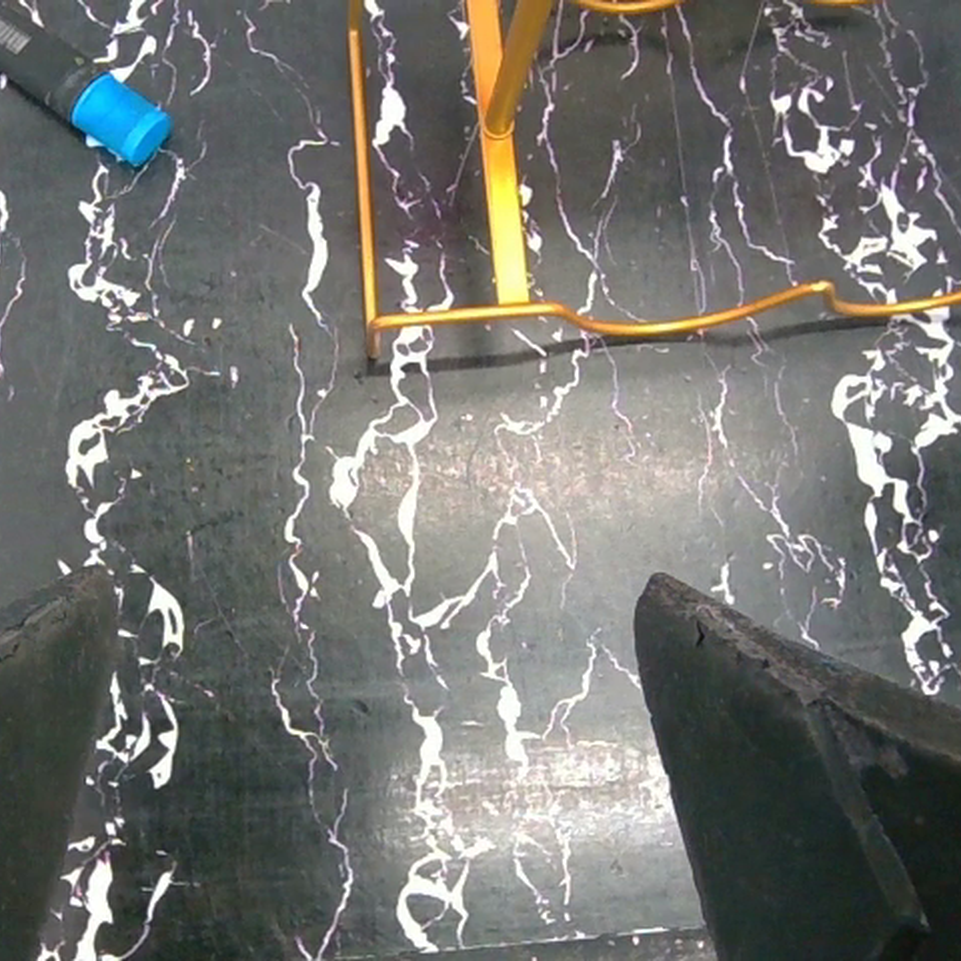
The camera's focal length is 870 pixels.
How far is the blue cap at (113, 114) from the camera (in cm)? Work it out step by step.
Real size ≈ 3.7 cm
Edges: (83, 94), (159, 146)
Size in the image = sqrt((159 - 83)^2 + (146 - 94)^2) = 92 px
Depth = focal length * real size / size in the image = 870 * 3.7 / 92 = 35.0 cm
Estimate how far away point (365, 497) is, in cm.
35.3
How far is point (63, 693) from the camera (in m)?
0.12
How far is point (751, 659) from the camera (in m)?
0.10
